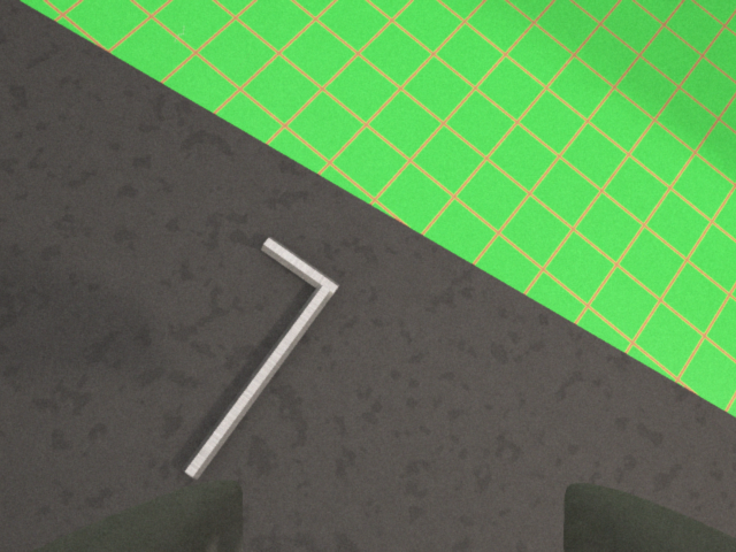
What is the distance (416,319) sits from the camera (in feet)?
0.82

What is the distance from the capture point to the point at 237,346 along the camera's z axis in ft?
0.78

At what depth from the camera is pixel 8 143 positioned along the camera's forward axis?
0.25 meters

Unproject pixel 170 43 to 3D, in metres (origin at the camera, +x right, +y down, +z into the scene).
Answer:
(-0.077, -0.091, 0.266)

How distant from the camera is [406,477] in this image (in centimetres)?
23.4

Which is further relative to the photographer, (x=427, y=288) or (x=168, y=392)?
(x=427, y=288)

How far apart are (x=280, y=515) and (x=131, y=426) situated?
58mm

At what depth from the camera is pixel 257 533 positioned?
0.22 meters

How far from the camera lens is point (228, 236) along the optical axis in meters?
0.25

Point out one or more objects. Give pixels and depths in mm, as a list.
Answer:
- hex key (270,359): 233 mm

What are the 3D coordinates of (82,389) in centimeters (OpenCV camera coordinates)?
(-9.5, 3.8, 22.7)

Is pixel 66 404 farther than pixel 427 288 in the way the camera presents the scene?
No

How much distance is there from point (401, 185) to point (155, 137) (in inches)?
3.71

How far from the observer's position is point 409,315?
0.25 m

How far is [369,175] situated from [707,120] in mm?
158

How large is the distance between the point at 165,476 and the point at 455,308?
0.384ft

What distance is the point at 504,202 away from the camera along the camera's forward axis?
0.881 feet
